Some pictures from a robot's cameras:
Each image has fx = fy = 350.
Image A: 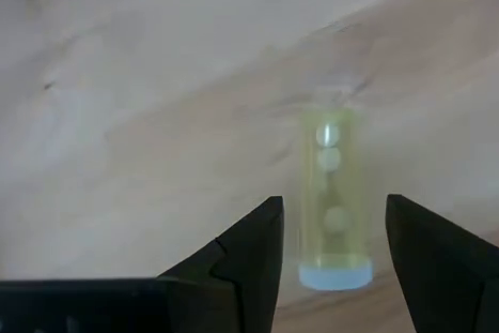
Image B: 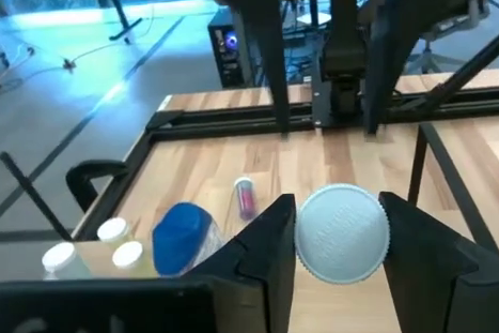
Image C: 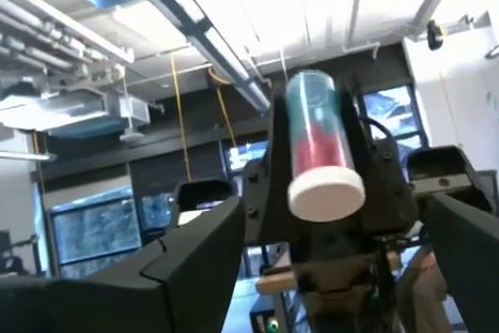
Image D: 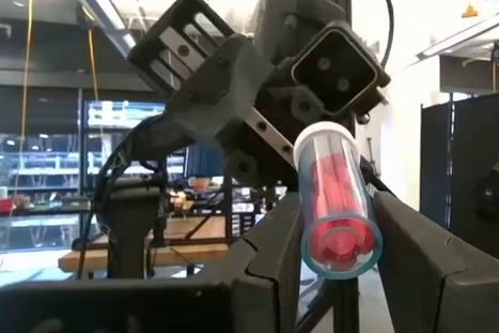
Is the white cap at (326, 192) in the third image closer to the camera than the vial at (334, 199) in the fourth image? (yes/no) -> no
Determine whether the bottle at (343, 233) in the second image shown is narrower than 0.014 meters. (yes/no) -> no
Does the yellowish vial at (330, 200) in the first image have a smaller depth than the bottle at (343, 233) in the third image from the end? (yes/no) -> no
